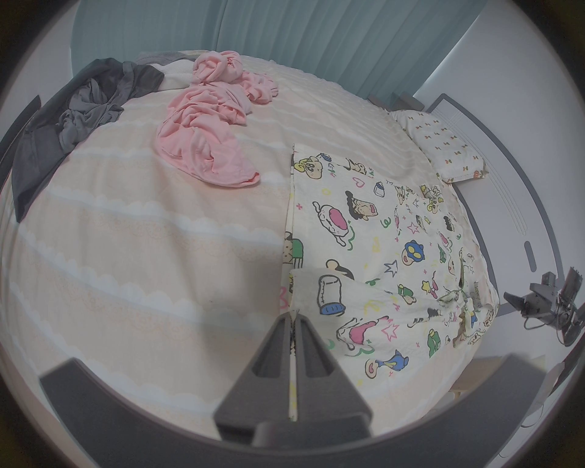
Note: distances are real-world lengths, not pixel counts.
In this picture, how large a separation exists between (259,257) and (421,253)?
26.3 centimetres

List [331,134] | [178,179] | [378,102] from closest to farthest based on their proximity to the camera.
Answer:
1. [178,179]
2. [331,134]
3. [378,102]

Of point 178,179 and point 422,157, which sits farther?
point 422,157

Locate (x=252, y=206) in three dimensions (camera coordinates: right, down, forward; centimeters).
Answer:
(-4.2, -3.0, 16.3)

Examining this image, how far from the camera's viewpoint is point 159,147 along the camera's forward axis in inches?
5.65

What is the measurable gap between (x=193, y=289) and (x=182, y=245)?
0.132 ft

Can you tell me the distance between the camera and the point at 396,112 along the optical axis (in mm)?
789

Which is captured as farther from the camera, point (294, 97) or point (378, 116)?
point (378, 116)

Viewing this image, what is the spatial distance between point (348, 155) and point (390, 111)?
1.197 metres

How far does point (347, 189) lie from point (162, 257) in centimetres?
23.1

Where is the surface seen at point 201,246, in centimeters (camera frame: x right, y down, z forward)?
(-7.9, 1.1, 12.8)

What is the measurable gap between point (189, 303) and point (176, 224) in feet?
0.234

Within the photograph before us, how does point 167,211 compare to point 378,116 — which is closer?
point 167,211

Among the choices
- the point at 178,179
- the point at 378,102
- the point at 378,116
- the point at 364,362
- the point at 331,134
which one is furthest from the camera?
the point at 378,102

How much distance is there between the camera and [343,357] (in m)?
0.105

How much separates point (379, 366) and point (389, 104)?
1.844m

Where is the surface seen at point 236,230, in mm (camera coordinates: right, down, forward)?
(-52, -3, 146)

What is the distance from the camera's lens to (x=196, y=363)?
3.39 inches

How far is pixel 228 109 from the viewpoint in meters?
0.195

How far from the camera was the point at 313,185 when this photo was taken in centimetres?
19.2

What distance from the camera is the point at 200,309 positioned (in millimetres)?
105

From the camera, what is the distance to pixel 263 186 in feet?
0.583

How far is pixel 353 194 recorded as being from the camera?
21.6cm
